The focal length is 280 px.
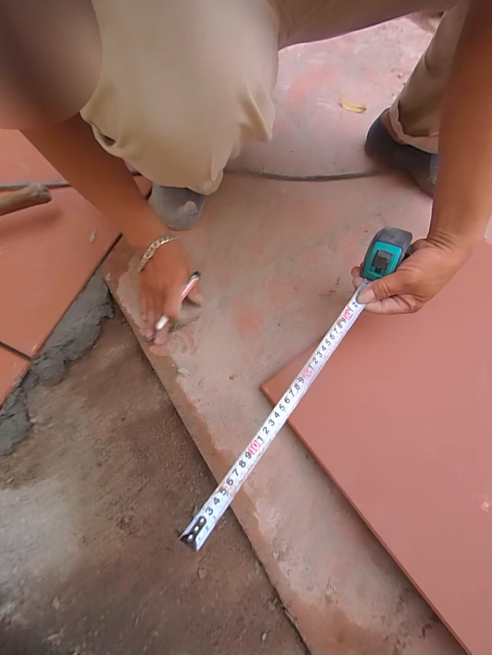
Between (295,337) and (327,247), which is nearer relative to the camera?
(295,337)

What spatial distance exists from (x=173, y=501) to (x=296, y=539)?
181 mm

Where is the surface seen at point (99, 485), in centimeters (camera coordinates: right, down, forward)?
(-21.8, 23.5, 41.0)

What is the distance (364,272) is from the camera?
0.373m

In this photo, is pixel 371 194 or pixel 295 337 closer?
pixel 295 337

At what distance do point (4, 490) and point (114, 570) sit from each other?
0.198 m

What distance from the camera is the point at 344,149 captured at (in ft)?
1.956

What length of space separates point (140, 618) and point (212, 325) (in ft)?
1.337

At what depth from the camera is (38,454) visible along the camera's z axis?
42.2 cm

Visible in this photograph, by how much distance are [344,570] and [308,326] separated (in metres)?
0.343

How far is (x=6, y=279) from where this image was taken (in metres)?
0.502

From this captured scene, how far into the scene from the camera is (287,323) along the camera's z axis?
466 millimetres

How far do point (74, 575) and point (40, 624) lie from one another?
6.3 centimetres

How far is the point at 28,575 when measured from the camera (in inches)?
14.75

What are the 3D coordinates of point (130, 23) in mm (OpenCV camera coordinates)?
(-63, -165, 150)

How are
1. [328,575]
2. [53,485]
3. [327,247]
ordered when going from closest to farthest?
[328,575]
[53,485]
[327,247]

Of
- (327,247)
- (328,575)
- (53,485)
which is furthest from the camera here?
(327,247)

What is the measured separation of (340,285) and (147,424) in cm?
39.8

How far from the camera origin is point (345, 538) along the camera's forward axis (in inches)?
14.97

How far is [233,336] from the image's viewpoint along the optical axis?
1.497 feet

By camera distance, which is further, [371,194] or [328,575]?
[371,194]

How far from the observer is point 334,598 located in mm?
359

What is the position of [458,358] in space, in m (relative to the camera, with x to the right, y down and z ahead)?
(0.335, 0.049, 0.437)
